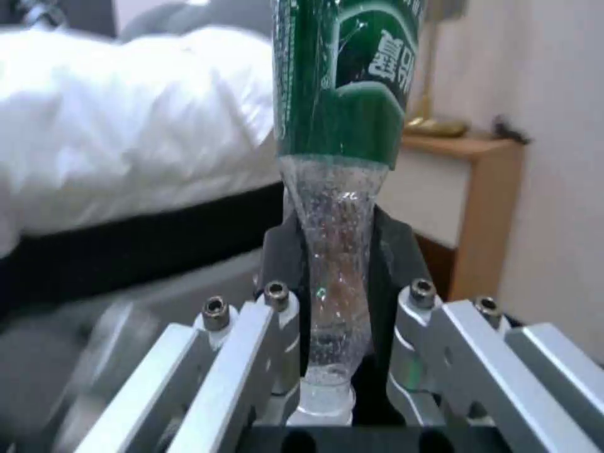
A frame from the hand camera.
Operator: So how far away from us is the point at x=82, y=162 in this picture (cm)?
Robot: I'd estimate 53.6 centimeters.
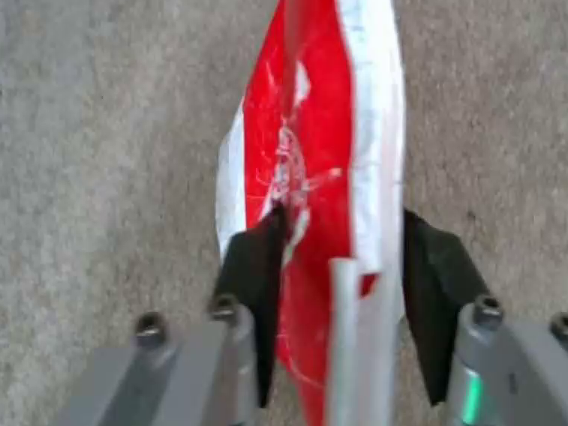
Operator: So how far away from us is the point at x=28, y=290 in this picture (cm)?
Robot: I'd estimate 19.0 centimeters.
